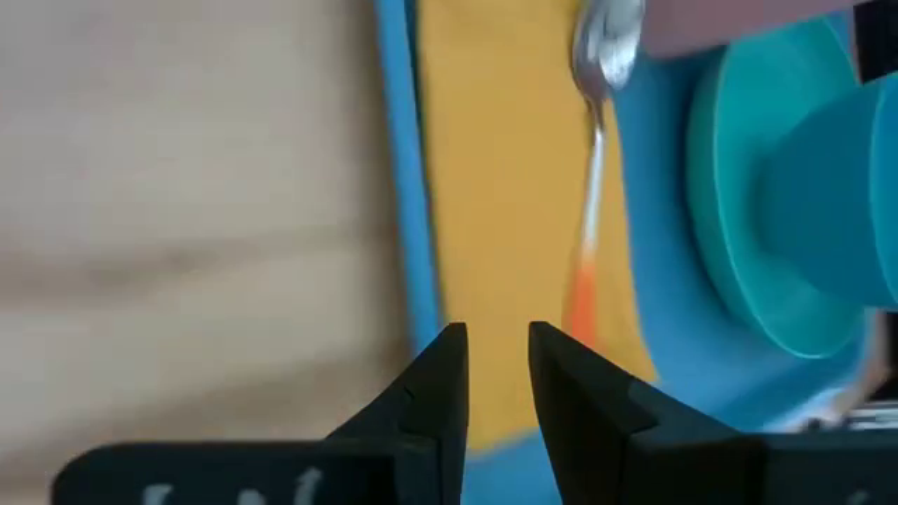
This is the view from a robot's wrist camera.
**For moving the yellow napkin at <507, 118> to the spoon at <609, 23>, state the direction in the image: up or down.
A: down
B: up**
B

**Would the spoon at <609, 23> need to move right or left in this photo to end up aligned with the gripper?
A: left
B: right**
A

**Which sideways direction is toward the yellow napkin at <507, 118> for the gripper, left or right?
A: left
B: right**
B

